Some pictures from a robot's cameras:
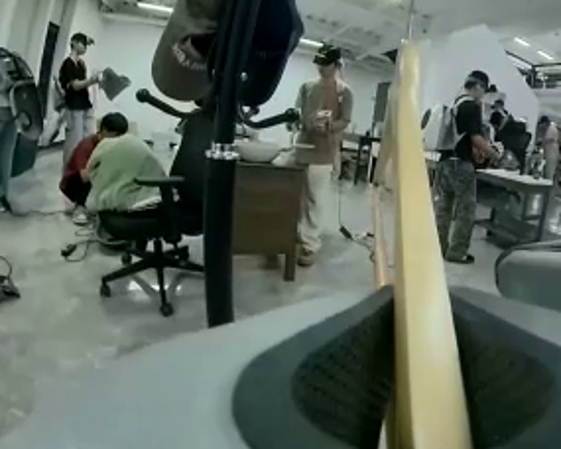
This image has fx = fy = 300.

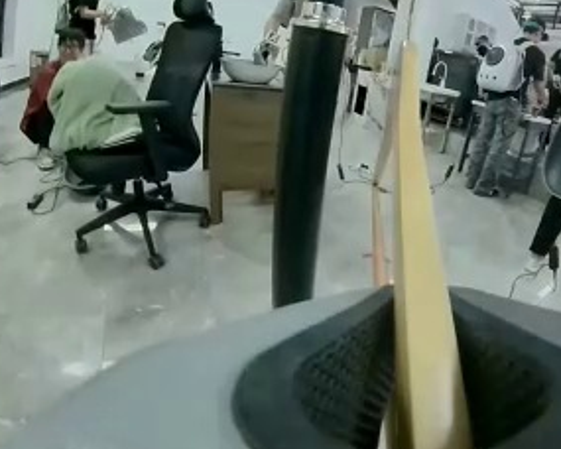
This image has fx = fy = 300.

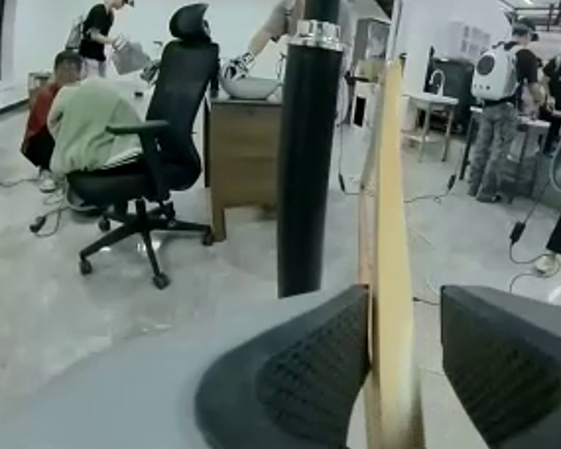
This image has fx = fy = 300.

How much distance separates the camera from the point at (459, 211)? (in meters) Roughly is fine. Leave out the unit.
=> 2.0
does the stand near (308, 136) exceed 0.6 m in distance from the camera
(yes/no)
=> No.
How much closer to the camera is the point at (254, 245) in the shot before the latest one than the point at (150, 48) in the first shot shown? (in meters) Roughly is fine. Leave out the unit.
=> 3.5
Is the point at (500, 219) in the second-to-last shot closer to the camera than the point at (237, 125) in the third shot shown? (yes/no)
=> No.
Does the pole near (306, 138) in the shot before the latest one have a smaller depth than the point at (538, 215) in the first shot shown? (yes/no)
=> Yes.
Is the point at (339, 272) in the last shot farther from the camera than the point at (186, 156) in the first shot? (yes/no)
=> No.
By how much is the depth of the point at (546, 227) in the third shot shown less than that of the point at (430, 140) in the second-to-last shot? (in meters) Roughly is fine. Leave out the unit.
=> 1.4
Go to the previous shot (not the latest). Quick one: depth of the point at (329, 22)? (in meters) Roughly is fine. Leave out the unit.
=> 0.2
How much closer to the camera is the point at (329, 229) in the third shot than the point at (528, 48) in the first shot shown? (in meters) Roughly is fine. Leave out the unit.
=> 0.9
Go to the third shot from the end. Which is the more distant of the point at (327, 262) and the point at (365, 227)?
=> point at (365, 227)
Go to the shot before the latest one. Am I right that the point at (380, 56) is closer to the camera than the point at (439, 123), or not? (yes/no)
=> No.
